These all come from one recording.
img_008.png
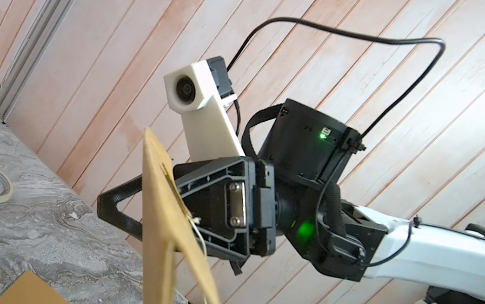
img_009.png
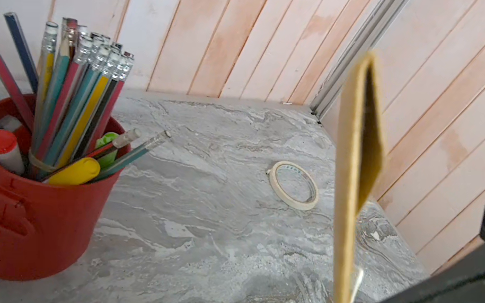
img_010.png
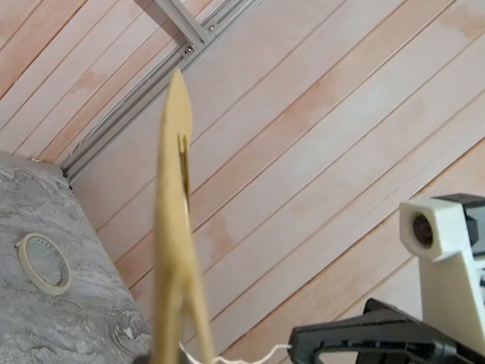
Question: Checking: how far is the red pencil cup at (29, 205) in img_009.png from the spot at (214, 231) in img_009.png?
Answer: About 213 millimeters.

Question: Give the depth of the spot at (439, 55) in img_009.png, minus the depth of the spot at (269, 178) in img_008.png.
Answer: 401 millimeters.

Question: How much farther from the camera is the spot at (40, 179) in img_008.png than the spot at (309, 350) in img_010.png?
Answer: 251 millimeters.

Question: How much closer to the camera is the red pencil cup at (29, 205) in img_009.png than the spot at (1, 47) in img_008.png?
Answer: 282 millimeters.

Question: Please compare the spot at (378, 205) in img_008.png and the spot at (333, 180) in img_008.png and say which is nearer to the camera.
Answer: The spot at (333, 180) in img_008.png.

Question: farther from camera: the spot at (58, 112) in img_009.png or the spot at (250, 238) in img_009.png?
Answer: The spot at (250, 238) in img_009.png.

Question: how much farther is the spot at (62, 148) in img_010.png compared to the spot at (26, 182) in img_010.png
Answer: About 148 millimeters.

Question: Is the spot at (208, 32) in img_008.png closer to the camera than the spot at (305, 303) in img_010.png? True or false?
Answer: True.

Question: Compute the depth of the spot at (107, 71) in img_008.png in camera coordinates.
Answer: About 688 millimeters.

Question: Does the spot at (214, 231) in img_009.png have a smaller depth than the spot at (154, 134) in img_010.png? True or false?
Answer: True.

